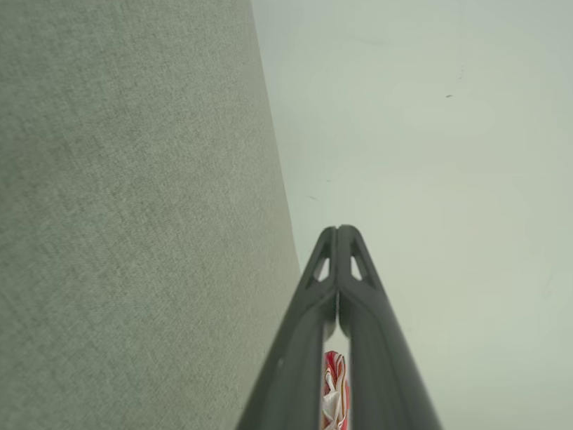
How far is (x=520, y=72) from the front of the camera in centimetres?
35.2

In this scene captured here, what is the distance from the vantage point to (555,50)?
33.9cm

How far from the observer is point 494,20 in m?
0.348

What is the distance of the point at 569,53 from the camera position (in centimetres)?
33.7

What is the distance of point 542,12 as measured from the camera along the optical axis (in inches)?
13.08

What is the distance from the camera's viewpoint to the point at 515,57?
35.0 cm

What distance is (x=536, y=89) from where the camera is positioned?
1.157 ft

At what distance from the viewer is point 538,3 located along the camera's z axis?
33.2 centimetres
